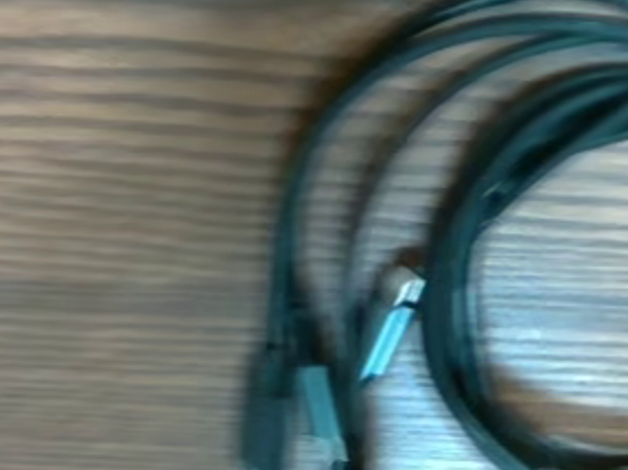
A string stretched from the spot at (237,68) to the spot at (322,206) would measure 36 millimetres.
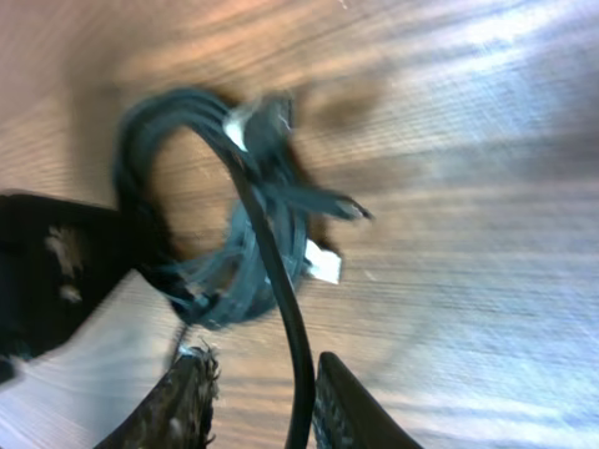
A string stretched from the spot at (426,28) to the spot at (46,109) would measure 242 millimetres.
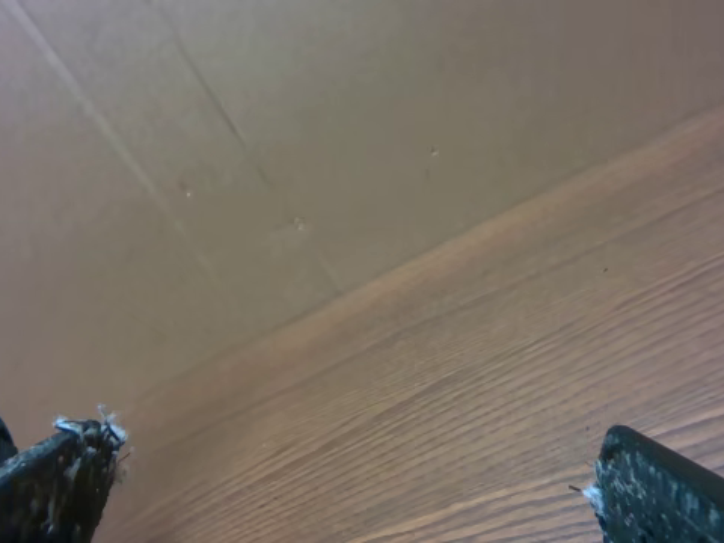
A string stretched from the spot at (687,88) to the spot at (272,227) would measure 505 millimetres.
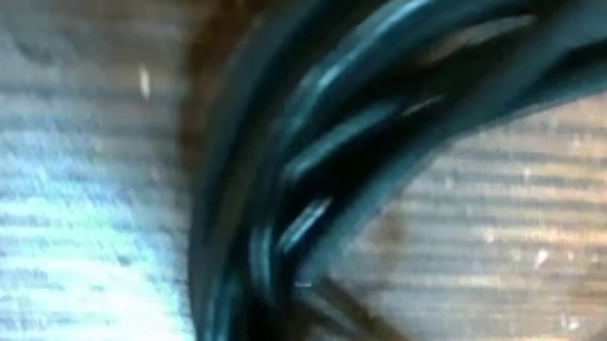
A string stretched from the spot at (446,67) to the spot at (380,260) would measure 32 millimetres.
